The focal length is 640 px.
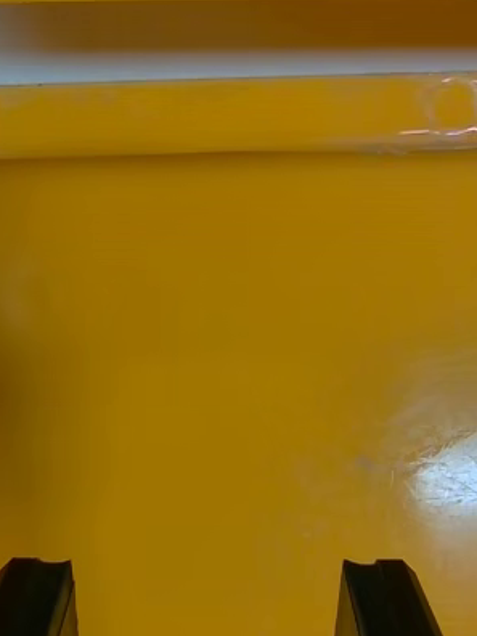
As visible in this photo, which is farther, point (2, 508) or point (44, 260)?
point (2, 508)

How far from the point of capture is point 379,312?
222 millimetres

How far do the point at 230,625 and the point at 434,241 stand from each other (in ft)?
0.607

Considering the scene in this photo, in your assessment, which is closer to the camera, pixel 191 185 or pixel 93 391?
pixel 191 185

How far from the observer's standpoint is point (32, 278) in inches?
8.27

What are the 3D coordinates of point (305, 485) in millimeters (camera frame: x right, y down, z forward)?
(26, 64, 251)

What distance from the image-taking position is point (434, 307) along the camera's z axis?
0.727 feet

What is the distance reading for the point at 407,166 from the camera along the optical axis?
20.0 cm

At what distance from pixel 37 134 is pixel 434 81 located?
8.3 centimetres

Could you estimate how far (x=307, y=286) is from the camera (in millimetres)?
216

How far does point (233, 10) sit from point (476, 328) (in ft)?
0.440

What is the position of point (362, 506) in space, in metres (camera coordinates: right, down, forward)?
(0.048, 0.074, 0.257)

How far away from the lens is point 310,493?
0.253m

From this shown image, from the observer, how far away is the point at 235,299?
0.712 ft

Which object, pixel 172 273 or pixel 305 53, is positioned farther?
pixel 172 273

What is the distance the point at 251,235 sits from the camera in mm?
207

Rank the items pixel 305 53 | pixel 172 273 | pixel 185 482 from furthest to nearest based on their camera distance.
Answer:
pixel 185 482 > pixel 172 273 > pixel 305 53

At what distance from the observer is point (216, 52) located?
0.604ft

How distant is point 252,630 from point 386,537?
2.88 inches

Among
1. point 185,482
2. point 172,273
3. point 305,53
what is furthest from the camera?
point 185,482

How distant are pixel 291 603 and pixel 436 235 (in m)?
0.167

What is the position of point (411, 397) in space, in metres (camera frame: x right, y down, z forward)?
(0.063, 0.029, 0.237)

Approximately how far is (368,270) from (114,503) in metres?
0.132
